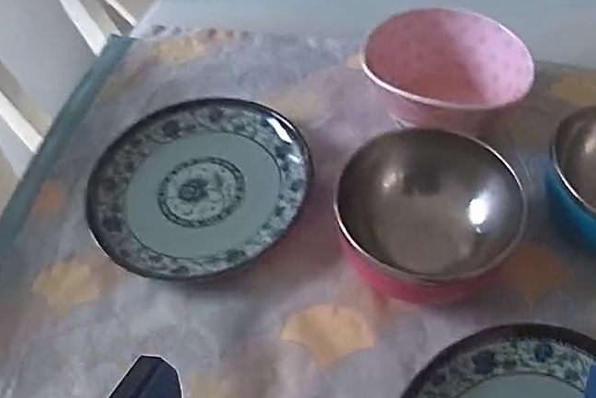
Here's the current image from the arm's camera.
Please tell me whether the pink dotted bowl near (446,77) or the red bowl near (431,215) is farther from the camera.
Answer: The pink dotted bowl.
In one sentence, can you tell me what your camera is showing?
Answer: I see patterned plates and several bowls set out on a table covered with a patterned cloth.
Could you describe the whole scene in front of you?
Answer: I'm looking down at a table covered with a greyish cloth that has yellow and orange shapes on it. On the left is a plate with a dark rim and a floral border, and a similar plate is partly visible at the lower right. A pink dotted bowl, a metal-lined bowl with a pinkish-red outside and part of a blue metal-lined bowl are towards the right.
To pick up the red bowl near (431,215), how wide is it across?
Answer: 118 millimeters.
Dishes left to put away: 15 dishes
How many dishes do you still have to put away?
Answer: I still have 15 dishes to put away.
